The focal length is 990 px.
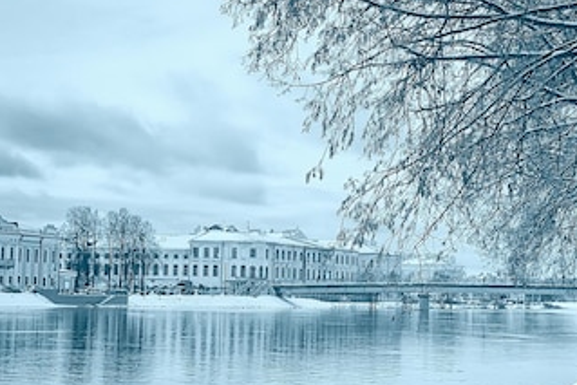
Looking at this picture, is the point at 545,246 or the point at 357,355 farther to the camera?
the point at 357,355

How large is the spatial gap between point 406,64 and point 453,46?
78.8 inches

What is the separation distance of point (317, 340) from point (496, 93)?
35.1m

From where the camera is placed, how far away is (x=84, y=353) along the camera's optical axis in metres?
34.7

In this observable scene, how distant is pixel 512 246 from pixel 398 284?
171 ft

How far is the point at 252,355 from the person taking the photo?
1417 inches

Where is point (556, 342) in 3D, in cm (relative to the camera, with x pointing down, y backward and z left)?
(770, -5024, -1372)

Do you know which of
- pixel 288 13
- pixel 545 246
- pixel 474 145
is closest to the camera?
pixel 288 13

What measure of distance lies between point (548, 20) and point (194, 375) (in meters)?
18.5

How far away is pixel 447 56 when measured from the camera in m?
12.5

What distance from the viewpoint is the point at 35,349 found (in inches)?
1426

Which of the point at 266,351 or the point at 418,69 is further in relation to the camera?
the point at 266,351

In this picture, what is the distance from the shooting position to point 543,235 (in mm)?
22634

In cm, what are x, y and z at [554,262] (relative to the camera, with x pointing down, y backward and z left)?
(192, -2656, -721)

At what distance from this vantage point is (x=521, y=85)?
500 inches

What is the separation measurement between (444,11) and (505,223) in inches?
317

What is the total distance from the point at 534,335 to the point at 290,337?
17.7 meters

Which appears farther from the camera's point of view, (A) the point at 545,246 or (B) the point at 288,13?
(A) the point at 545,246

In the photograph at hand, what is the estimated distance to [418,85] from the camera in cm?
1275

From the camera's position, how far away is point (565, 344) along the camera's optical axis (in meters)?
48.3

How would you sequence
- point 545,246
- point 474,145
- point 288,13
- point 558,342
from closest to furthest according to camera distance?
point 288,13 → point 474,145 → point 545,246 → point 558,342

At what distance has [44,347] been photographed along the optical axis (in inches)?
1467

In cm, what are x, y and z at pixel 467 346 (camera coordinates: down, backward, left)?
(702, -4503, -818)
